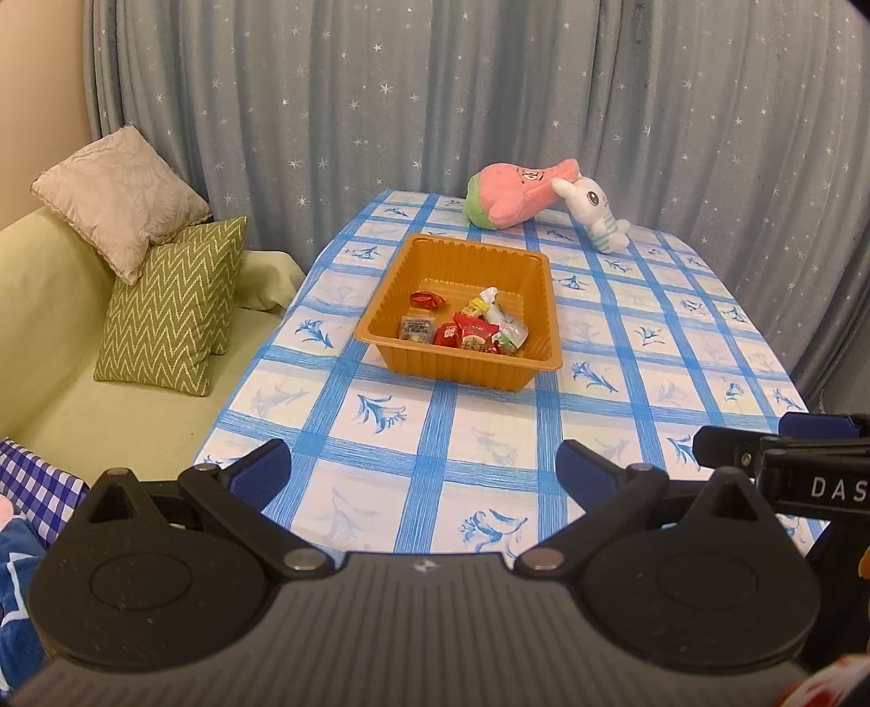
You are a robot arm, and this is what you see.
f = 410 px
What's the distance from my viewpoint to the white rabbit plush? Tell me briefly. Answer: Around 69.5 cm.
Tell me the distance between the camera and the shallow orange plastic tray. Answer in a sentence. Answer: That's 61.7 cm.
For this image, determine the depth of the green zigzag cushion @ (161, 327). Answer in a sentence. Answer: The depth is 81.3 cm.
